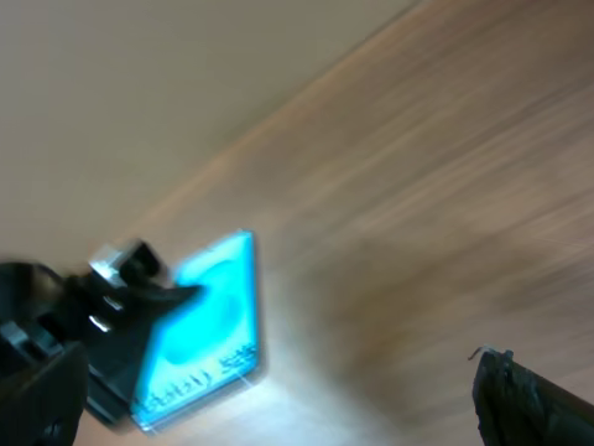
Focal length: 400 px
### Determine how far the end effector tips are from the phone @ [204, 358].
The gap is 11 centimetres.

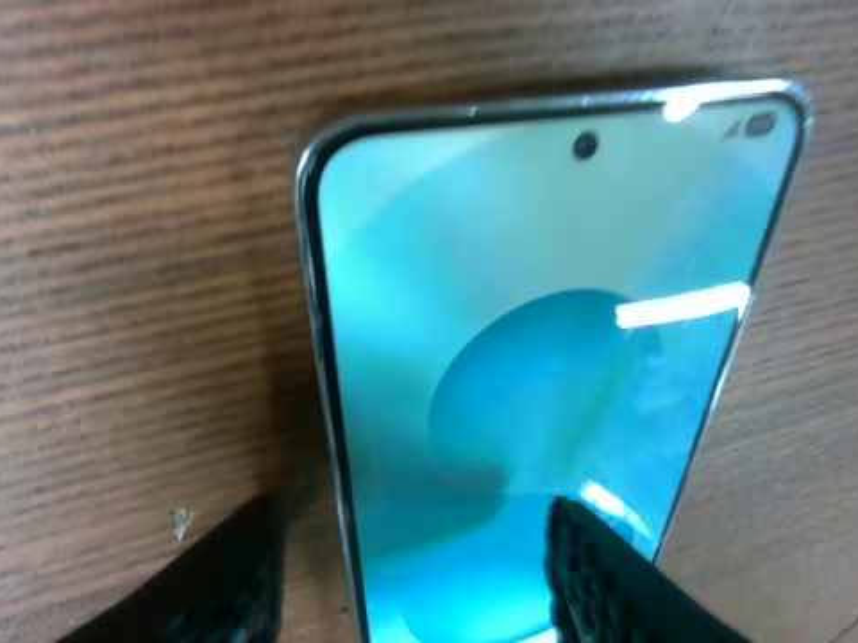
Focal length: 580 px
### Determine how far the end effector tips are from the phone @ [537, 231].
The gap is 5 centimetres.

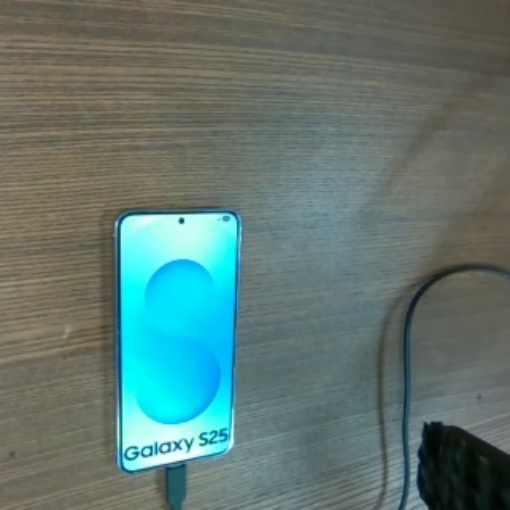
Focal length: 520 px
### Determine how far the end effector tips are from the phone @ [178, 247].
The gap is 18 centimetres.

